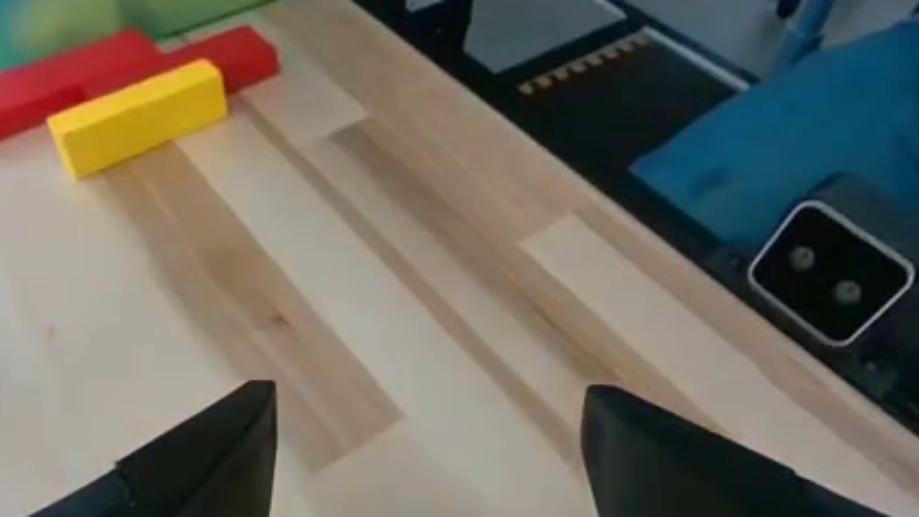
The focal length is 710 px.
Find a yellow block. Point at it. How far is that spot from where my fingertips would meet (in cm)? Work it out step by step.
Where the fingertips would meet: pixel (434, 414), depth ≈ 11.0 cm
Yellow block: pixel (133, 120), depth ≈ 30.1 cm
Ahead = object depth - fingertip depth = 30.1 - 11.0 = 19.1 cm
Right of the fingertips ≈ -11.1 cm
Down from the fingertips ≈ -9.2 cm
Distance = √(ahead² + right² + down²) = √(19.1² + (-11.1)² + (-9.2)²) = 23.9 cm
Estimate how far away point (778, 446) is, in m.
0.237
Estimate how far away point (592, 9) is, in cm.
196.1
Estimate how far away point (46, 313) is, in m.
0.256
